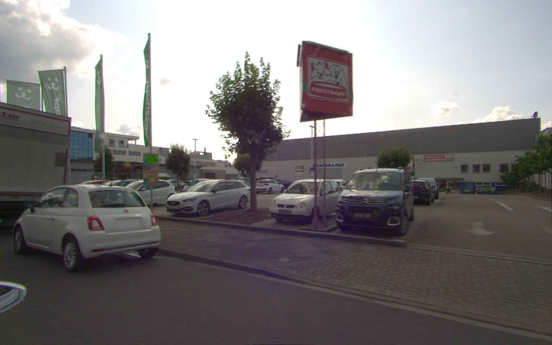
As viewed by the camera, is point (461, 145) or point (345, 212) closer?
point (345, 212)

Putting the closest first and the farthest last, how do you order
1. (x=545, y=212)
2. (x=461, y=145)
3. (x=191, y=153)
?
(x=545, y=212) → (x=191, y=153) → (x=461, y=145)

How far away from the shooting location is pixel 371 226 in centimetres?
737

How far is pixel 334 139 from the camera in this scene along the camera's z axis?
66.5 metres

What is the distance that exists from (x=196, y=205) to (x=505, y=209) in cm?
1533

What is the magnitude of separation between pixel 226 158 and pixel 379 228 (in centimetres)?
738

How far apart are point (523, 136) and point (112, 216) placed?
6332 cm

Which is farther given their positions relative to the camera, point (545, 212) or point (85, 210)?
point (545, 212)

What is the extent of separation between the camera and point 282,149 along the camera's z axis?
243 ft

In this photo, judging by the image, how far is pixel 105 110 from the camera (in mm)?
13135

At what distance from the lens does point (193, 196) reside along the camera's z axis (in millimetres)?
11534

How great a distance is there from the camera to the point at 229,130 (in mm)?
11322

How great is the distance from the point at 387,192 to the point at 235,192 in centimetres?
784

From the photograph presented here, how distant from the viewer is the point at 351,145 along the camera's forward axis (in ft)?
211

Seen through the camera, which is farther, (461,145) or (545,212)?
(461,145)

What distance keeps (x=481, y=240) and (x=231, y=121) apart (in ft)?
28.4

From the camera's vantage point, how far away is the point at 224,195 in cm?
1289

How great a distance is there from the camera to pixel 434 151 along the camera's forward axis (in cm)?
5550

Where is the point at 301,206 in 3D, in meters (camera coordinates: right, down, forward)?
(0.81, 0.90, 9.21)

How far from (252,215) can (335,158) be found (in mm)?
57705

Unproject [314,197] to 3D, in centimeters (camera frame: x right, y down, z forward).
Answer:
(118, 57, 864)

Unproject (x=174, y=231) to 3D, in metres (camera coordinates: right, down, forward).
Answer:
(-3.08, 1.56, 8.57)

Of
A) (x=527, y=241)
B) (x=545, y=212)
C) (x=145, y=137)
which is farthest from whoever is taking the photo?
(x=545, y=212)
